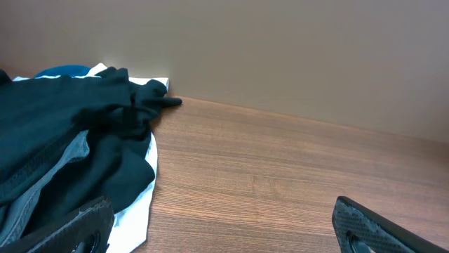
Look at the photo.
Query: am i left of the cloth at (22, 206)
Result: no
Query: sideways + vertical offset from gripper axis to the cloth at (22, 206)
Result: Left by 187 mm, down by 86 mm.
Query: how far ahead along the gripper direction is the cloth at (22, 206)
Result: About 84 mm.
